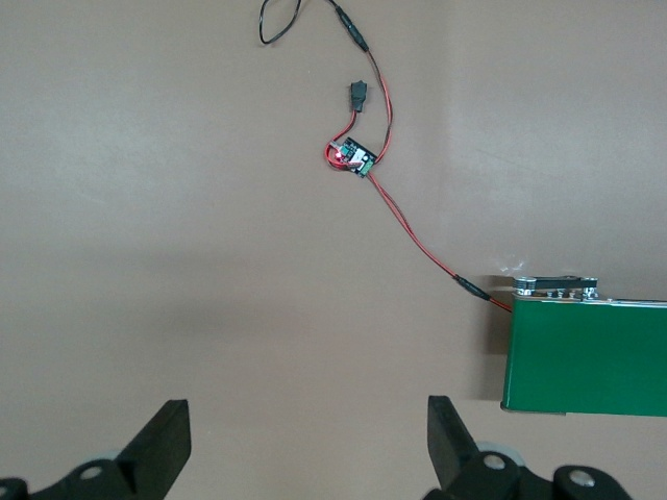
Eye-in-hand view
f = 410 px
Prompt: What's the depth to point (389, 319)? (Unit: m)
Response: 0.586 m

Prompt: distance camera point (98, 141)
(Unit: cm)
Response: 55.7 cm

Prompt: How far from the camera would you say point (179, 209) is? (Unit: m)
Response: 0.569 m

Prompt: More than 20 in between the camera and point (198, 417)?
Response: yes

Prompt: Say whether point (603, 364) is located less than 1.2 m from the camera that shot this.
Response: yes

